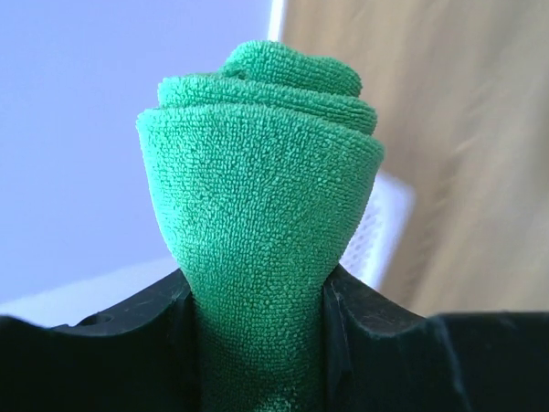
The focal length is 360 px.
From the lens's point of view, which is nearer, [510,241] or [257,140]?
[257,140]

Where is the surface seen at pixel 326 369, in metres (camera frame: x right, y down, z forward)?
(0.015, 0.047, 0.102)

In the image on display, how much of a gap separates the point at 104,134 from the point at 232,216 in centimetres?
43.7

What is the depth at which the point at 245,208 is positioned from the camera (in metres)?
0.08

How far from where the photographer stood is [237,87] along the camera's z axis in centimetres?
8.3

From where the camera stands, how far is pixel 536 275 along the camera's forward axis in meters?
0.31

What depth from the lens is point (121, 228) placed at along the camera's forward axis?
53.3 cm

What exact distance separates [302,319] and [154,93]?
1.484 feet

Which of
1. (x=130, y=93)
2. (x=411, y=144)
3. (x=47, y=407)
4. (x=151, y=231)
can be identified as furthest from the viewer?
(x=151, y=231)

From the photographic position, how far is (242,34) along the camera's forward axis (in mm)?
514

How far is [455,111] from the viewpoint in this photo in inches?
13.46

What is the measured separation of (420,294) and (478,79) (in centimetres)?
23.4

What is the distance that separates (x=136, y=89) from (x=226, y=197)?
43.3cm

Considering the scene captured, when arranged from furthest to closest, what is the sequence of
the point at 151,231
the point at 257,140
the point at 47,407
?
the point at 151,231
the point at 257,140
the point at 47,407

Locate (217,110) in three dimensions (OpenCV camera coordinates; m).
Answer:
(-0.013, -0.021, 0.080)

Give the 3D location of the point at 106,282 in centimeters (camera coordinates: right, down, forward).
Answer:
(-25.5, 11.6, 54.0)

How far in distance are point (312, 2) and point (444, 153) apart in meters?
0.27

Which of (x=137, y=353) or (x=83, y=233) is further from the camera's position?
(x=83, y=233)

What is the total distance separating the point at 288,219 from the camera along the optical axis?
86 millimetres

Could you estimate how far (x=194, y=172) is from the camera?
84mm

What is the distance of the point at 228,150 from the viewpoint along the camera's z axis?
0.08m

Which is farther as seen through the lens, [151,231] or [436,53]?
[151,231]

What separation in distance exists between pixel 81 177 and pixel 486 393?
20.12 inches
